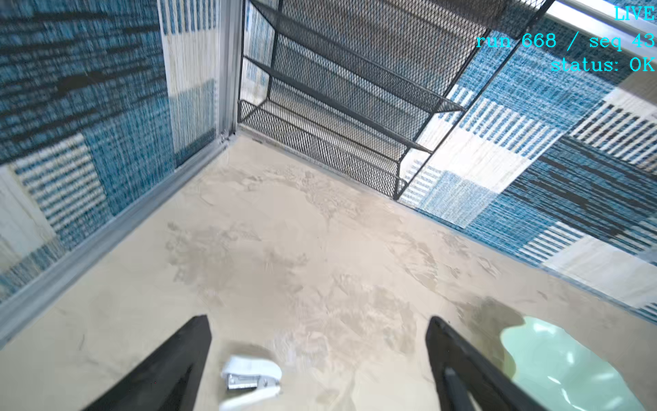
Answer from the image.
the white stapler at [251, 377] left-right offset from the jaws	Left by 64 mm
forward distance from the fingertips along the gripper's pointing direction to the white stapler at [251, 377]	71 mm
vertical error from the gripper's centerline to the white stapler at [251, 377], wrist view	Down by 166 mm
